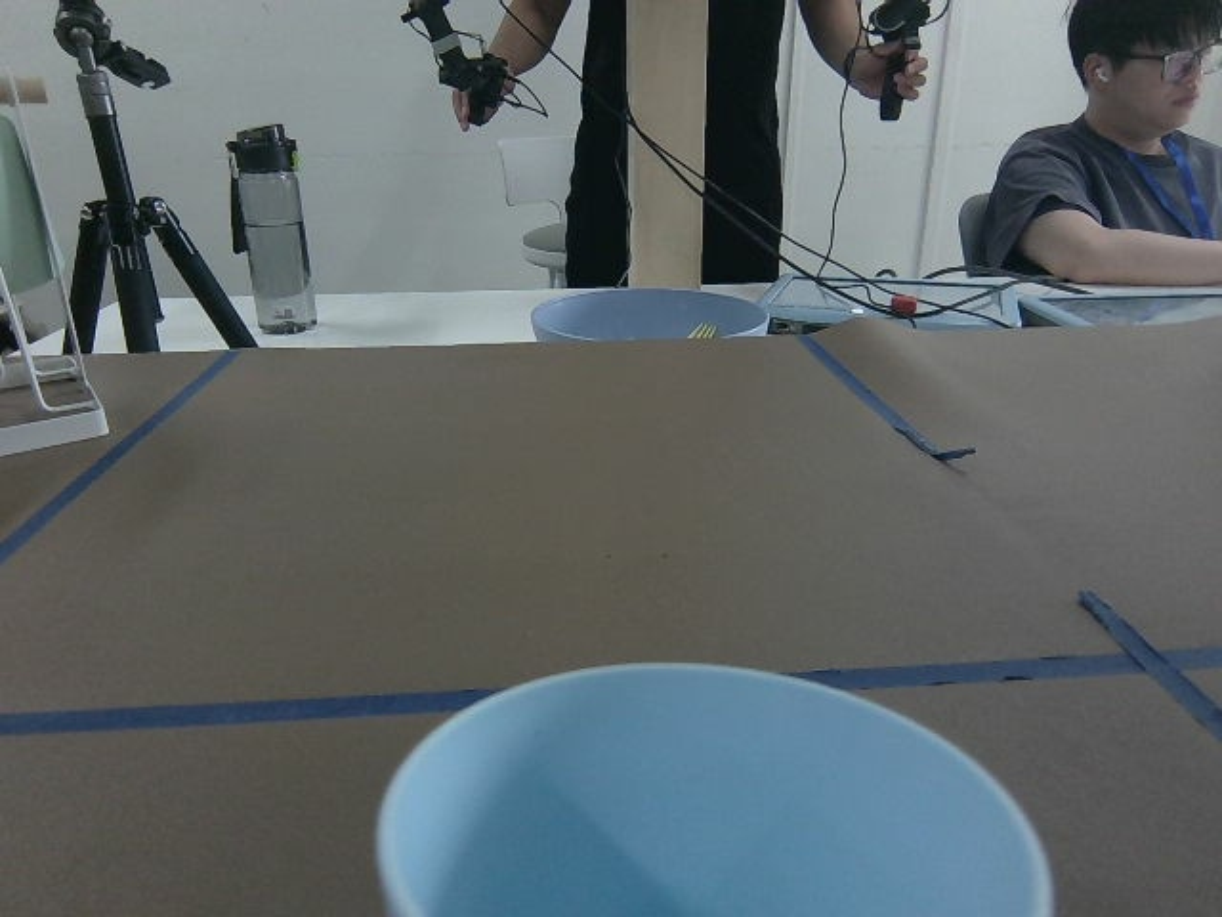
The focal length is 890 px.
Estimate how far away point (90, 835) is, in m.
0.22
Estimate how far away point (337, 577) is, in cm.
33.1
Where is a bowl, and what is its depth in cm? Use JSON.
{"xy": [638, 314], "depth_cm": 81.2}
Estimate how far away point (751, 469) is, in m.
0.42
